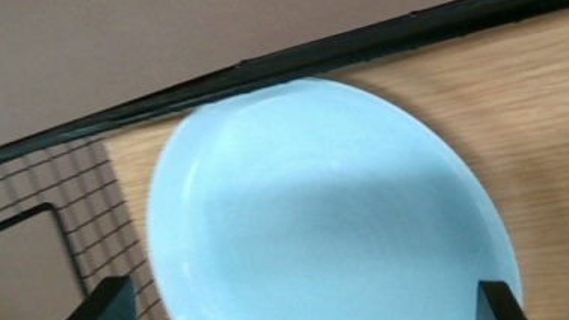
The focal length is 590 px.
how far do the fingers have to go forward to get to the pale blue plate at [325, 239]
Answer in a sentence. The forward offset of the pale blue plate at [325, 239] from the gripper's fingertips along the gripper's axis is 93mm.
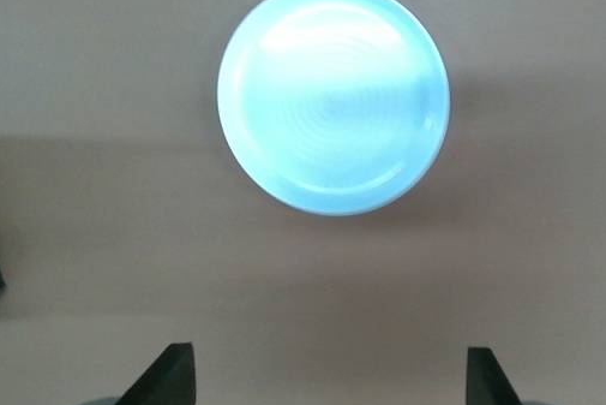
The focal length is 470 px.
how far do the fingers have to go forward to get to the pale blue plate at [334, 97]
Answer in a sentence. The forward offset of the pale blue plate at [334, 97] from the gripper's fingertips along the gripper's axis is 236mm.
